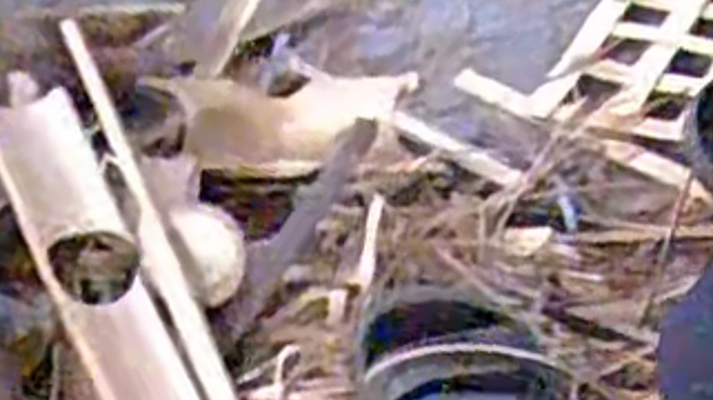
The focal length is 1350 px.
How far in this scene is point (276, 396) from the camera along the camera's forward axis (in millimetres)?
790

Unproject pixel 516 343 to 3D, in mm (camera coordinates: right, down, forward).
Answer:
(91, 82, 771)

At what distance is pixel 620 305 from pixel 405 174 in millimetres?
184

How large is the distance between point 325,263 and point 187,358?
0.13 m

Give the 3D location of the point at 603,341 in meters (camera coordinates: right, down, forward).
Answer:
(0.146, 0.084, 0.794)

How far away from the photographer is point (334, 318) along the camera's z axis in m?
0.84

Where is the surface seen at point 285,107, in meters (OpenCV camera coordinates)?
(-0.048, -0.064, 0.954)

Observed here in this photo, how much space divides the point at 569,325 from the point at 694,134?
0.20 meters

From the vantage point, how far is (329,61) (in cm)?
107.2

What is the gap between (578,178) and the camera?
922mm

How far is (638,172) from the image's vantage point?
918 millimetres

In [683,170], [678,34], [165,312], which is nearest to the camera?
[165,312]

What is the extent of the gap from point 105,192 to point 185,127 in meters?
0.13

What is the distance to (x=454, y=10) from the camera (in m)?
1.10

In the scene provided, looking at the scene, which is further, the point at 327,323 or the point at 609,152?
the point at 609,152

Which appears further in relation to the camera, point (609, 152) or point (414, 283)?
point (609, 152)

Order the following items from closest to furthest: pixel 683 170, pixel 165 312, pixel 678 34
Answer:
pixel 165 312, pixel 683 170, pixel 678 34

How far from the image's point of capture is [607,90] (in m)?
0.97

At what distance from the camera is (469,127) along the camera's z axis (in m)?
0.98

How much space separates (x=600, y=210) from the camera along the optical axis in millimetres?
898

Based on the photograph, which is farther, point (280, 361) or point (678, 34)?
point (678, 34)

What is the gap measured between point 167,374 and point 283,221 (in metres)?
0.16

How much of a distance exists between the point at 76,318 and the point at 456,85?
0.35 meters
